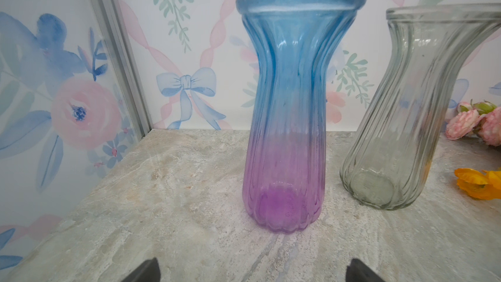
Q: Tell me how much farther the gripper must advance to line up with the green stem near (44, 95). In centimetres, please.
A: about 25.0 centimetres
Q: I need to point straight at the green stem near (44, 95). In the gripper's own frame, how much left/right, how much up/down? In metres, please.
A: 0.324 metres to the left, 0.030 metres up
